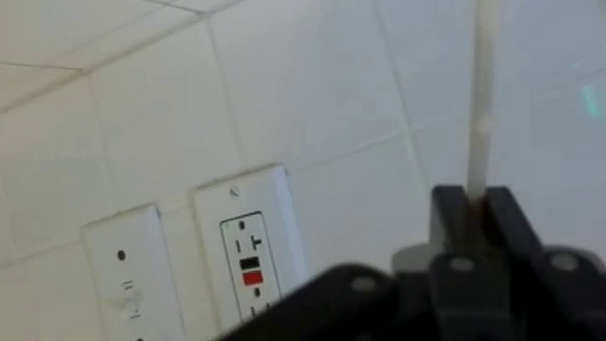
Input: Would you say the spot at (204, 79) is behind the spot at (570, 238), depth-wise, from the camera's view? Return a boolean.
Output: true
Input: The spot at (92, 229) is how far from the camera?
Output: around 50.9 cm
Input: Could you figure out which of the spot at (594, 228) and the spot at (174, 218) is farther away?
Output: the spot at (174, 218)
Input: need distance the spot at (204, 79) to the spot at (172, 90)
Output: around 2.8 cm
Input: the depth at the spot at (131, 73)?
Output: around 48.8 cm
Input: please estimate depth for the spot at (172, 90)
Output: around 47.0 cm
